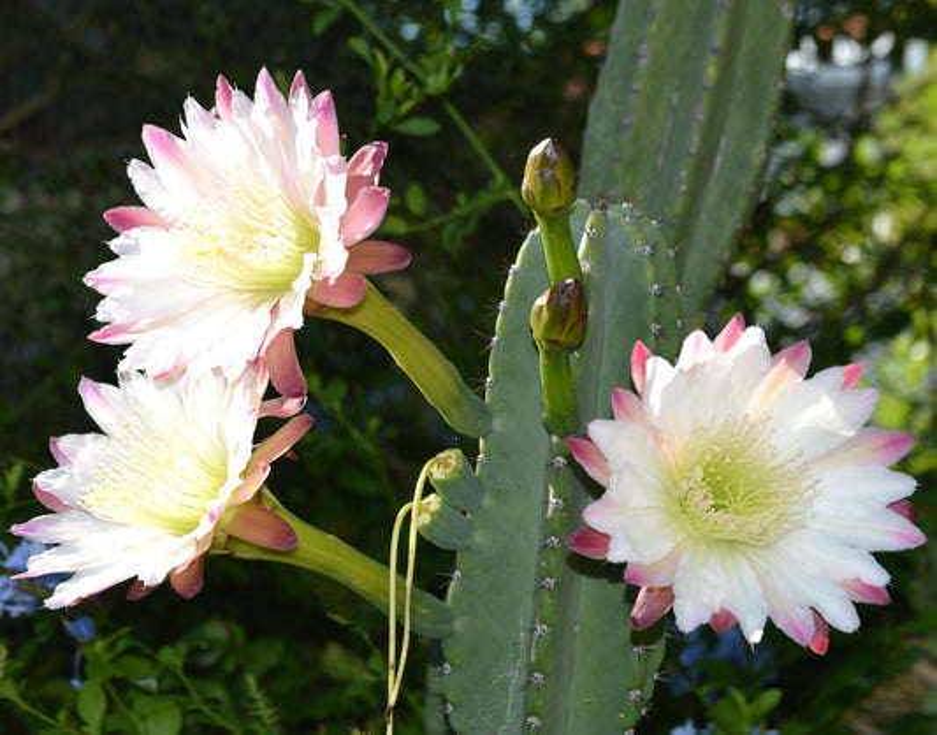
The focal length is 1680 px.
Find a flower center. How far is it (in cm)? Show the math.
Pixel: (155, 477)
Opposite edges: (81, 493), (227, 463)
Apparent size = √((227 - 81)² + (493 - 463)²) = 149 px
True size ≈ 6.3 cm
Distance = focal length · true size / apparent size = 1680 · 6.3 / 149 = 71.0 cm
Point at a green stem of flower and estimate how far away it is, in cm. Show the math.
Pixel: (347, 570)
Opposite edges: (229, 537), (450, 623)
Apparent size = √((450 - 229)² + (623 - 537)²) = 237 px
True size ≈ 10.4 cm
Distance = focal length · true size / apparent size = 1680 · 10.4 / 237 = 73.7 cm
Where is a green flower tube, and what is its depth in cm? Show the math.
Pixel: (417, 361)
Opposite edges: (357, 303), (487, 431)
Apparent size = √((487 - 357)² + (431 - 303)²) = 182 px
True size ≈ 7.9 cm
Distance = focal length · true size / apparent size = 1680 · 7.9 / 182 = 72.9 cm
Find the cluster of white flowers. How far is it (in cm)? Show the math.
Pixel: (208, 338)
Opposite edges: (87, 596), (303, 80)
Apparent size = √((303 - 87)² + (596 - 80)²) = 559 px
True size ≈ 23.4 cm
Distance = focal length · true size / apparent size = 1680 · 23.4 / 559 = 70.3 cm
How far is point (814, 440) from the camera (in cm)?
67.3
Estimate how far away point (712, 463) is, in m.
0.692
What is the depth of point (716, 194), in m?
0.952
